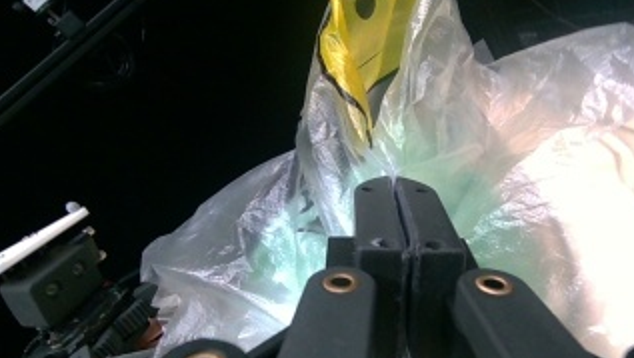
### Who's farther from the camera here, the spot at (391,255) or the spot at (177,167)?
spot at (177,167)

### For my depth test, please say which of the spot at (289,93) and the spot at (71,257) is the farther object.
spot at (289,93)

### what is the distance from camera to the spot at (209,3) minus the distance to the spot at (75,289)
Give it in millimetres. Just the number.
753

